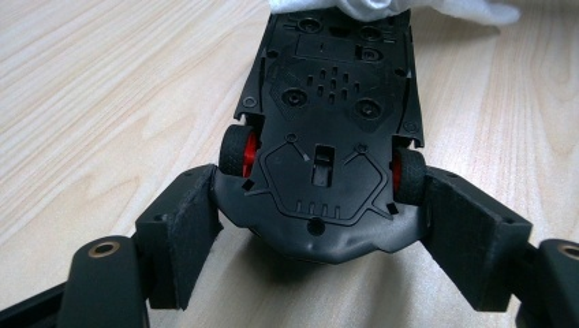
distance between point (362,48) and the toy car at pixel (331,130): 0.040m
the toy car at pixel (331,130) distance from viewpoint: 0.090m
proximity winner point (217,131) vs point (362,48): point (362,48)
